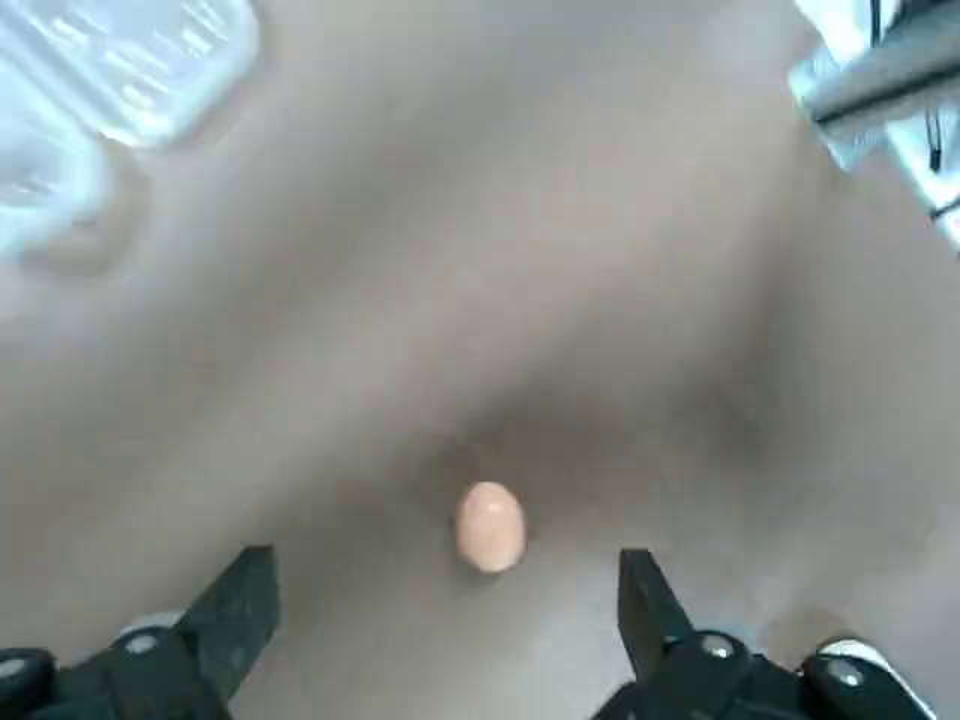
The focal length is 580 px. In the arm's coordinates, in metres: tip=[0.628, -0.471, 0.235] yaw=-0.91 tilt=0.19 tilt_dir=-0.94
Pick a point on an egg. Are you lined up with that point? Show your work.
Egg: at (491, 525)
Going straight down, the gripper lands at: (411, 403)
Error right in the image ≈ 0.050 m
Error up in the image ≈ -0.082 m
Image right, in the arm's axes = (cos(yaw), sin(yaw)) = (cos(-0.91), sin(-0.91)) = (0.614, -0.790)
Image up, in the arm's axes = (-sin(yaw), cos(yaw)) = (0.790, 0.614)
Move = error right * image right + error up * image up = 0.050 * (0.614, -0.790) + (-0.082) * (0.790, 0.614) = (-0.034, -0.090) m
New position = tip + move = (0.628, -0.471) + (-0.034, -0.090) = (0.594, -0.561) m
Length of the move = sqrt((-0.034)^2 + (-0.090)^2) = 0.096 m
Lined up (within 0.02 m)? 0.096 >= 0.02, so no
